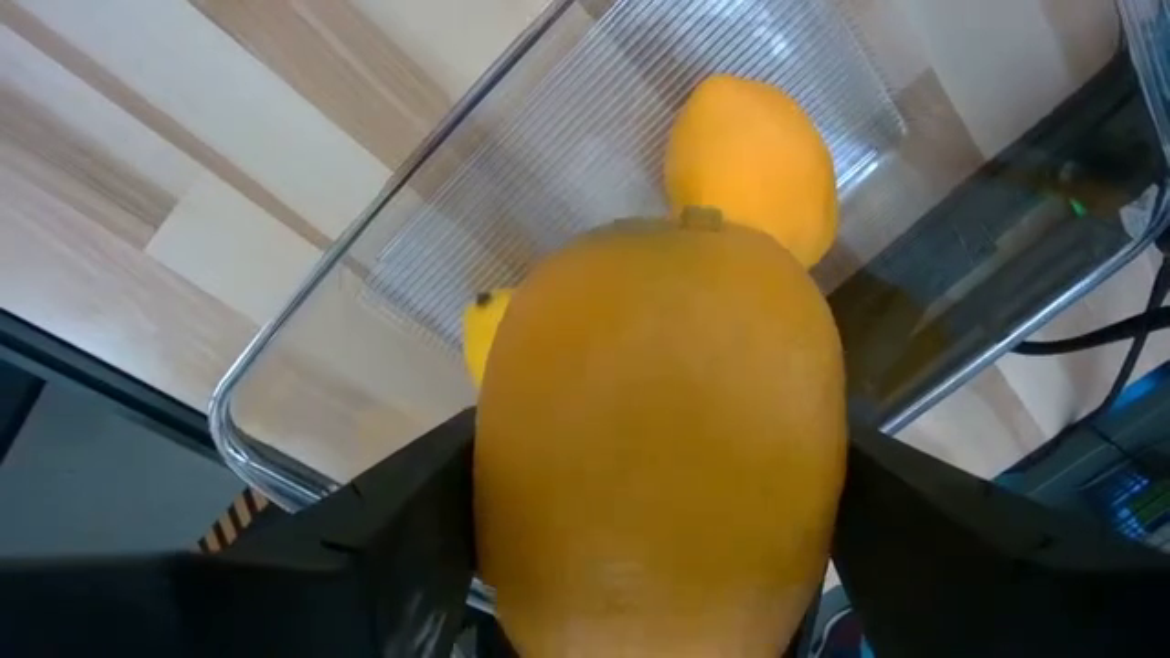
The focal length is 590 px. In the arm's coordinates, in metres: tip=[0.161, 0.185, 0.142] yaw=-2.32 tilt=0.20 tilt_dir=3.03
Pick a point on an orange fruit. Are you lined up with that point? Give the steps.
Orange fruit: pixel (660, 432)
Spot straight below the gripper: (648, 435)
Error right in the picture: about -0.005 m, ignoring height (the point only appears right of the landing spot because of the viewpoint)
Error up in the picture: about 0.023 m
Picture right, in the arm's axes = (cos(yaw), sin(yaw)) = (cos(-2.32), sin(-2.32)) = (-0.681, -0.732)
Picture up, in the arm's axes = (-sin(yaw), cos(yaw)) = (0.732, -0.681)
Move = error right * picture right + error up * picture up = -0.005 * (-0.681, -0.732) + 0.023 * (0.732, -0.681) = (0.020, -0.012) m
Target = tip + move = (0.161, 0.185) + (0.020, -0.012) = (0.181, 0.173) m
Length of the move = sqrt(0.020^2 + (-0.012)^2) = 0.023 m
Lined up (within 0.02 m)? 0.023 >= 0.02, so no
